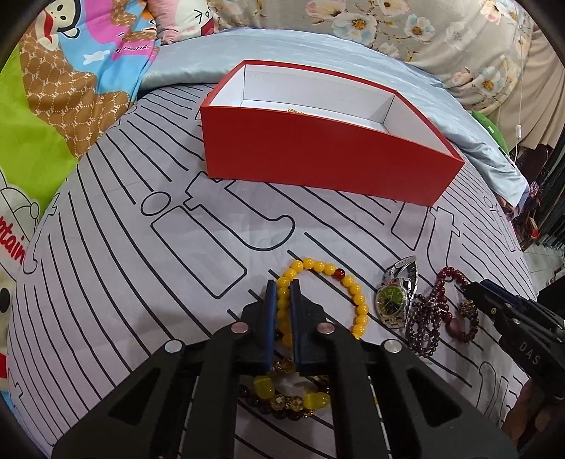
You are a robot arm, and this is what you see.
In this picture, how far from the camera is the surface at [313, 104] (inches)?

I'd say 10.9 inches.

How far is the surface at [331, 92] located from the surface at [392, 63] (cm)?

They're about 86.9 centimetres apart.

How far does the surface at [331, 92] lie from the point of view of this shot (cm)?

26.0 centimetres, roughly.

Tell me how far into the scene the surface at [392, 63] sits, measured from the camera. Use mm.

It's about 705 millimetres away.

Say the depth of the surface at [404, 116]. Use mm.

Maybe 235 millimetres.

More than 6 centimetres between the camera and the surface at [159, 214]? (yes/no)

yes

